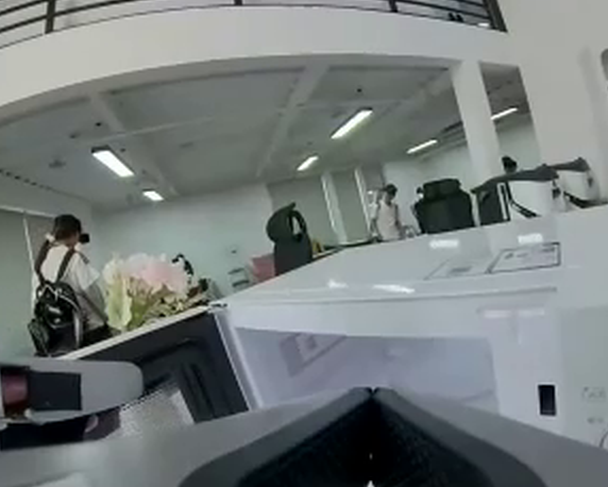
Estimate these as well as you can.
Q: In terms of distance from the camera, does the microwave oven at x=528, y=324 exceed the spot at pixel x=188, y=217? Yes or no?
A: no
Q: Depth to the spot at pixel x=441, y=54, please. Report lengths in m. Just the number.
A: 2.42
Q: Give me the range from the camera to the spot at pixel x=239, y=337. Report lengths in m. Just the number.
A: 0.35
